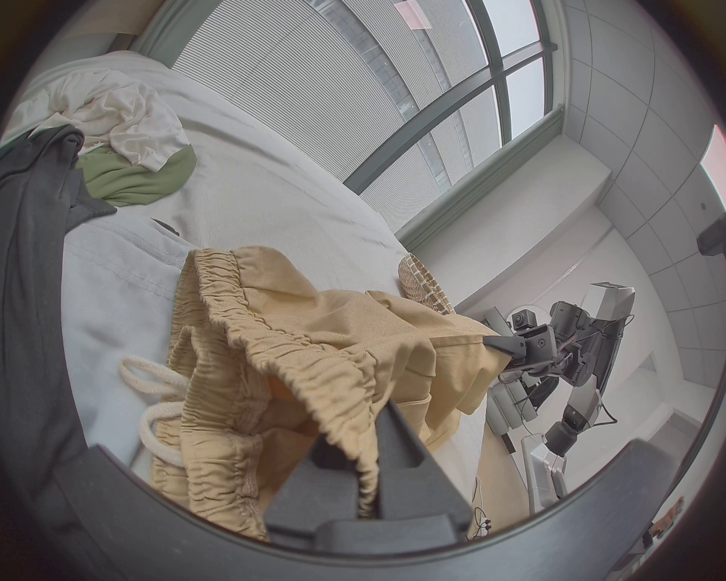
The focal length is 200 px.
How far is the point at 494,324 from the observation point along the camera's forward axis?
2014 mm

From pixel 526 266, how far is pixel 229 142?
3.033 metres

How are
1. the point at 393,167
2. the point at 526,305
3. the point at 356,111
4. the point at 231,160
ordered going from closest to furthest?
the point at 231,160 → the point at 356,111 → the point at 393,167 → the point at 526,305

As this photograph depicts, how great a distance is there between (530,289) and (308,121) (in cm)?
291.8

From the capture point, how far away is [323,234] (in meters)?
0.395

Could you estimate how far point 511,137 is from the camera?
1.414 meters

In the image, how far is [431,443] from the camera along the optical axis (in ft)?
0.757

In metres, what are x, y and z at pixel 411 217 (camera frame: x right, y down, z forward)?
(0.492, -0.733, 1.866)

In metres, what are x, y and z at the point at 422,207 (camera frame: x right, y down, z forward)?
(0.589, -0.822, 1.802)

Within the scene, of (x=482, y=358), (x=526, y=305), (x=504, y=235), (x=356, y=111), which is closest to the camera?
(x=482, y=358)

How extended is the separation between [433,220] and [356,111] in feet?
4.060

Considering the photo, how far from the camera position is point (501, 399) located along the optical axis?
1.766m

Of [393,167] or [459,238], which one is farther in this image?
[459,238]

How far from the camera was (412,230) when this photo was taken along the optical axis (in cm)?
186.5

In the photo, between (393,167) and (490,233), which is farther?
(490,233)

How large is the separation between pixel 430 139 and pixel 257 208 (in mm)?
1537

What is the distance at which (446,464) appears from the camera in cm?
22.4

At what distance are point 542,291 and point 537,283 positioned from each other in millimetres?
125

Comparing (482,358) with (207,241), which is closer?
(207,241)

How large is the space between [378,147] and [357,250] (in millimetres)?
1199

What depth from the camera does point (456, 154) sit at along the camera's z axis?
4.586 feet

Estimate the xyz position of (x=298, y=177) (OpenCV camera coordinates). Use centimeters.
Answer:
(-18.4, -32.9, 50.5)

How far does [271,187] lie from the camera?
342mm
